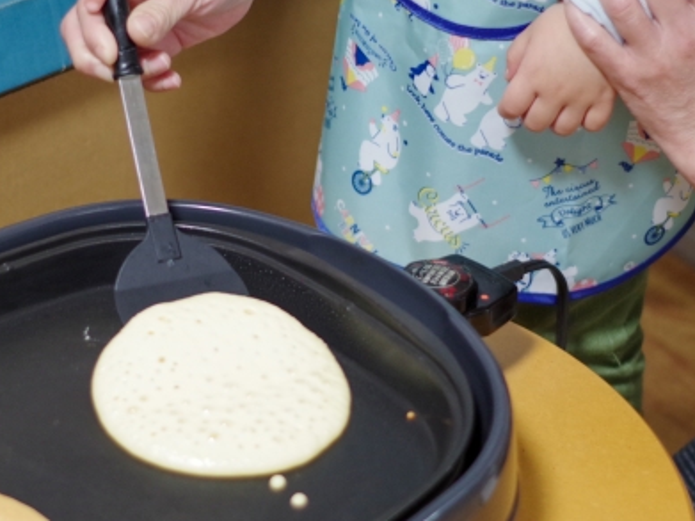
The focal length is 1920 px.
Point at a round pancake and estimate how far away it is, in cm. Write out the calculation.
Pixel: (221, 388)
Edge pixels: (93, 377), (349, 400)
Apparent size = √((349 - 93)² + (400 - 377)²) = 257 px
Real size ≈ 13.8 cm
Depth = focal length × real size / apparent size = 1920 × 13.8 / 257 = 103.1 cm
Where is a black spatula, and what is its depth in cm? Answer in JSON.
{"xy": [162, 239], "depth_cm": 108.8}
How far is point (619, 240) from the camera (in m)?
1.338
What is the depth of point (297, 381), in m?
1.033
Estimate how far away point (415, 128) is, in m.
1.330
